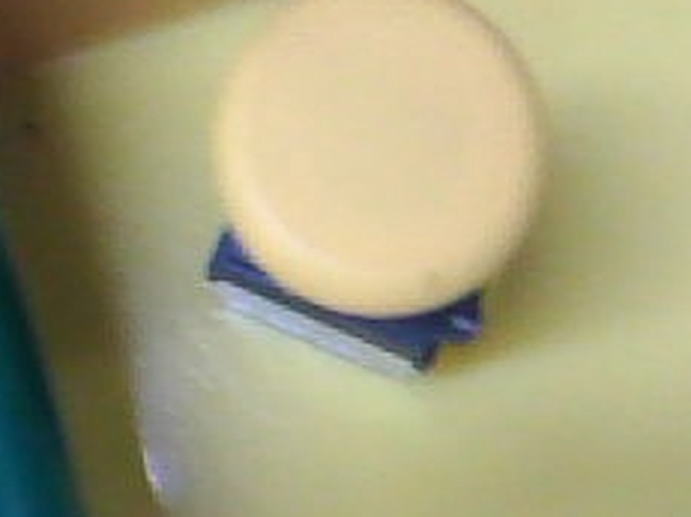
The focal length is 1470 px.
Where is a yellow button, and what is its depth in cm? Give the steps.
Location: (378, 121)
Edge pixels: (216, 149), (539, 149)
Size in pixels = 539 - 216 = 323 px
Actual size ≈ 3.7 cm
Depth = focal length × actual size / size in pixels = 1470 × 3.7 / 323 = 16.8 cm
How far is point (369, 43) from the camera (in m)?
0.170
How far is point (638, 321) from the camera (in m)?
0.244
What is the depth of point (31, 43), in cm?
24.6
